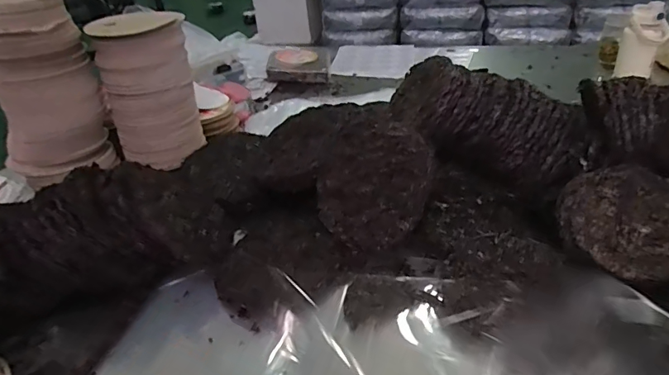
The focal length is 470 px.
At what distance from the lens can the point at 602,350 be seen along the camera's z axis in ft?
1.815

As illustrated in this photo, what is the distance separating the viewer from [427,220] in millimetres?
720

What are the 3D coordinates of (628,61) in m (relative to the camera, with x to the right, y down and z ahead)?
(0.851, -0.365, 1.281)

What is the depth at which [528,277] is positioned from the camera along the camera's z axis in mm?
652

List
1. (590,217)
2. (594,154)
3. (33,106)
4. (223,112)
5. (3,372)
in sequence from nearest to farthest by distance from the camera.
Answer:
(3,372)
(590,217)
(594,154)
(33,106)
(223,112)

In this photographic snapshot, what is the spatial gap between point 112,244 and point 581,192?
68.1cm

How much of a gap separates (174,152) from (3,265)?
379 millimetres

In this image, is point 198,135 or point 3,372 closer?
point 3,372

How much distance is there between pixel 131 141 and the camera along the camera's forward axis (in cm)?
94.3

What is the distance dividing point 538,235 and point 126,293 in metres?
0.646

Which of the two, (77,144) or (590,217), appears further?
(77,144)

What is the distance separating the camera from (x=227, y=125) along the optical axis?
1163mm

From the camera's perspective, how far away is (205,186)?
87.3 cm

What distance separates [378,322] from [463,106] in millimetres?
379

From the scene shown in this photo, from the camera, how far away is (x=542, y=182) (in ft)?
2.445

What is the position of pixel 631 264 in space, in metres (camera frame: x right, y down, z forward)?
(0.388, 0.101, 0.580)

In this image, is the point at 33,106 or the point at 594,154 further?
the point at 33,106

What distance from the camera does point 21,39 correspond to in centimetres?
79.7

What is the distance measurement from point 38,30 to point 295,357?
2.207 feet

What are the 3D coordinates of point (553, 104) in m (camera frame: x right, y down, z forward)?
(0.382, -0.145, 0.782)

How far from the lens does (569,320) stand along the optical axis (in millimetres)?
593

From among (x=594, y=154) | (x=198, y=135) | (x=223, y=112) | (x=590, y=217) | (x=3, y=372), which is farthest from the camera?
(x=223, y=112)

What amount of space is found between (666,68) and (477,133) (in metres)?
1.069
